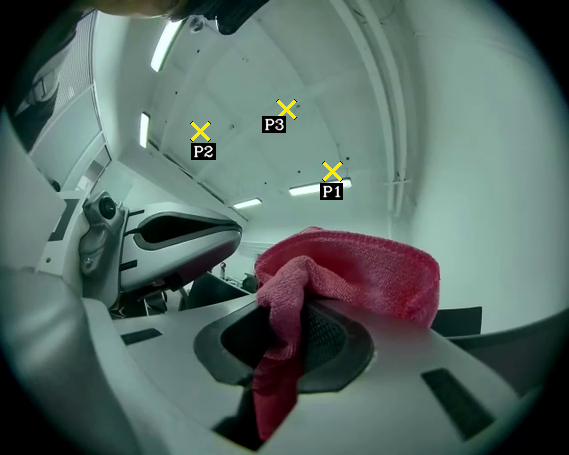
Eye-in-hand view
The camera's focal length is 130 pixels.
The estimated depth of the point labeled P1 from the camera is 2.34 m.
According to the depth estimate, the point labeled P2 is 2.11 m from the camera.
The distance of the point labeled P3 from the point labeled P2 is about 1.85 m.
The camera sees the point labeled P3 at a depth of 1.54 m.
